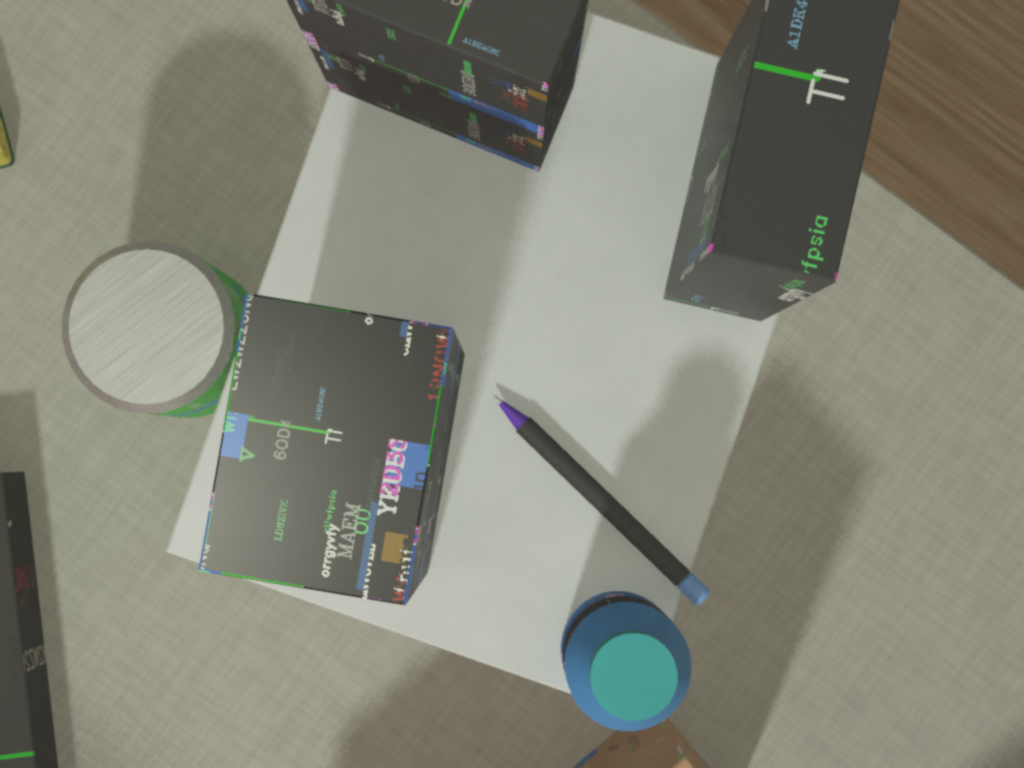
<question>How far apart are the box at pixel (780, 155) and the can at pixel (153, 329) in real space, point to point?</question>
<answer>33.1 cm.</answer>
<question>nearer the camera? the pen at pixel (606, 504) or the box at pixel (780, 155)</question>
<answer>The box.</answer>
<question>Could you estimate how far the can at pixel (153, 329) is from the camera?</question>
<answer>80.6 cm.</answer>
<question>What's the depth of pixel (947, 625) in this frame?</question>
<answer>91.1 cm.</answer>
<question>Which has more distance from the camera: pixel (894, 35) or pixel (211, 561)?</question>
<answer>Pixel (894, 35).</answer>
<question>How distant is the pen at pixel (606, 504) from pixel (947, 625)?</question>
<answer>25.4 cm.</answer>
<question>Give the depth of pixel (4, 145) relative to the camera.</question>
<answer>90.4 cm.</answer>
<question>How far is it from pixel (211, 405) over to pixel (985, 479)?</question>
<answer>37.1 cm.</answer>
